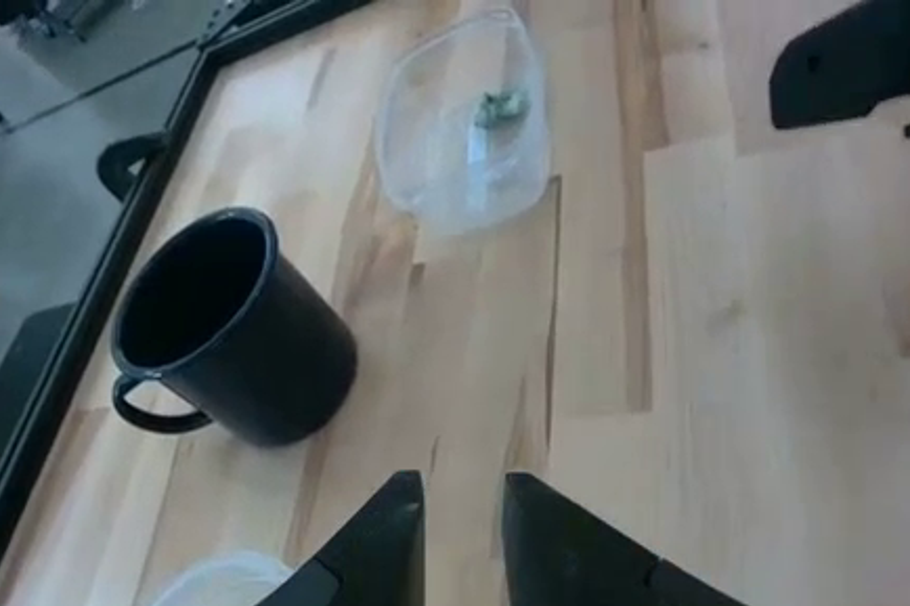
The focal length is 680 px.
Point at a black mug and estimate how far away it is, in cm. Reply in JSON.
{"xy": [229, 332], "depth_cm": 30.0}
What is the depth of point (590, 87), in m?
0.41
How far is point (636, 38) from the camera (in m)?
0.41
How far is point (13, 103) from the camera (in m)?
3.68
